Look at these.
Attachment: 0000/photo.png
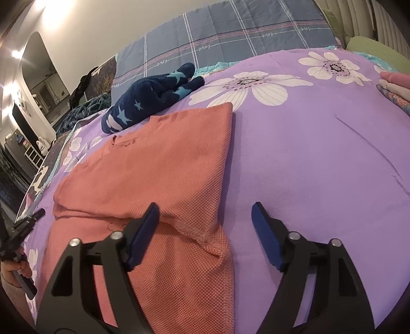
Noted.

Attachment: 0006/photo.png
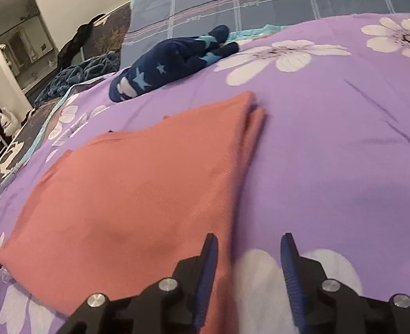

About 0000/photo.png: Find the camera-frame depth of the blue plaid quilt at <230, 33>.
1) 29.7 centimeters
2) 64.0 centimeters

2)

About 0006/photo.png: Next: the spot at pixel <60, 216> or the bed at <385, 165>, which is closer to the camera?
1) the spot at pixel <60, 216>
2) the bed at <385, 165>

2)

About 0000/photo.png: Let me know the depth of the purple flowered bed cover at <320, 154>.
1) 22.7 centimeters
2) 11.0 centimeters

2)

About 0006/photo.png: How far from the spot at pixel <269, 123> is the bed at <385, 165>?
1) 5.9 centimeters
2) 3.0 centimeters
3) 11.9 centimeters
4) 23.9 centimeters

3)

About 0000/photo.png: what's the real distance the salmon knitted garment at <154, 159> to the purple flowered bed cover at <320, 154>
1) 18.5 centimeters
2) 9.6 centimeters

1)

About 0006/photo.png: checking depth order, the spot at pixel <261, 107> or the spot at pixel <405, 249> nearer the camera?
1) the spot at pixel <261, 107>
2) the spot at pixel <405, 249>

2)

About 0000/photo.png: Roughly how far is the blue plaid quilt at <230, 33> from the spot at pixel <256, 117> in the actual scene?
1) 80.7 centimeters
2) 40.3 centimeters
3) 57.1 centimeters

1)

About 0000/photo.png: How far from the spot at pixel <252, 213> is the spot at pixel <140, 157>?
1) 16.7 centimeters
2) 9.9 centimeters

1)

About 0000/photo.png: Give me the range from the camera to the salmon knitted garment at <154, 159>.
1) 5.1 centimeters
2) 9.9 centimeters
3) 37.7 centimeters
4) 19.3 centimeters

4)

